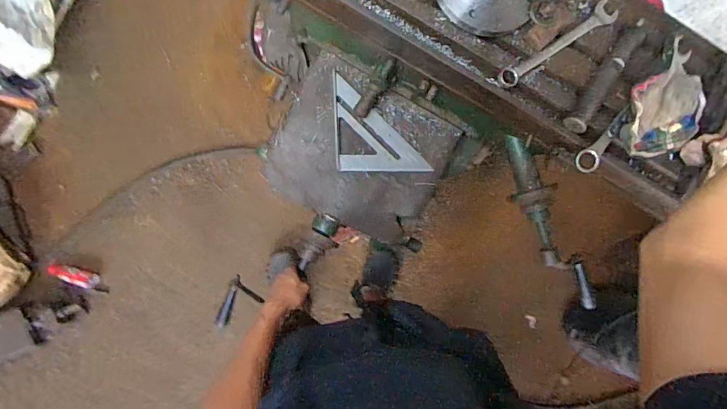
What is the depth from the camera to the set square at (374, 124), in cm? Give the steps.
Edge pixels: (333, 73), (433, 170)
Real size parallel to the image plane ≈ 24.9 cm
Apparent size = √((433 - 333)² + (170 - 73)²) = 139 px
Focal length ≈ 400 px
Depth = focal length × real size / apparent size = 400 × 24.9 / 139 = 71.7 cm
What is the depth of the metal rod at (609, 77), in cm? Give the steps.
Edge pixels: (643, 19), (570, 131)
Real size parallel to the image plane ≈ 19.3 cm
Apparent size = √((643 - 570)² + (131 - 19)²) = 134 px
Depth = focal length × real size / apparent size = 400 × 19.3 / 134 = 57.6 cm
